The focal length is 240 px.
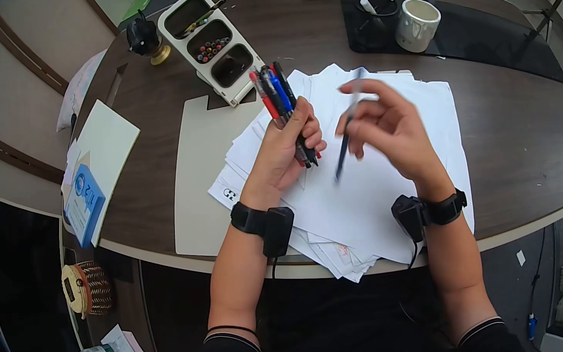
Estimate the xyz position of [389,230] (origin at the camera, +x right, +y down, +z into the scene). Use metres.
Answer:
(0.162, 0.085, 0.328)

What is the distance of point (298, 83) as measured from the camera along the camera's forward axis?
1.364ft

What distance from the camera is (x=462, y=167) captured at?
32.4 cm

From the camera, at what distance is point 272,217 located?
0.30 metres

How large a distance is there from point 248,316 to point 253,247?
0.380 ft

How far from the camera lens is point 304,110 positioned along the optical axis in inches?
10.75

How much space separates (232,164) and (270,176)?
13.4cm

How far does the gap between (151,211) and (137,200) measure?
0.150ft

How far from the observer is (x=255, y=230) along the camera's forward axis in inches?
12.36

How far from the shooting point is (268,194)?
0.31 m

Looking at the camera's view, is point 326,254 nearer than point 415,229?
No

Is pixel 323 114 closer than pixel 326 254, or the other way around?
pixel 326 254

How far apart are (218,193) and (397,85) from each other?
374 mm

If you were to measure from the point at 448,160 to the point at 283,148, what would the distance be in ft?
0.92

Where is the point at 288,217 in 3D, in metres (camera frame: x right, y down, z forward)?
(0.008, 0.052, 0.294)

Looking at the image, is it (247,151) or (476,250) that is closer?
(476,250)

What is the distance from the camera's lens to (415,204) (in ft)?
0.81

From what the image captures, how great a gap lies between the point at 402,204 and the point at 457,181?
16.3 centimetres

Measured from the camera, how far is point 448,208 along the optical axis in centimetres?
23.2

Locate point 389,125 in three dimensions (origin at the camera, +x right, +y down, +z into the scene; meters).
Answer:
(0.121, -0.057, 0.245)

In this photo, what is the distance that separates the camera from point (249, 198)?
31.4cm
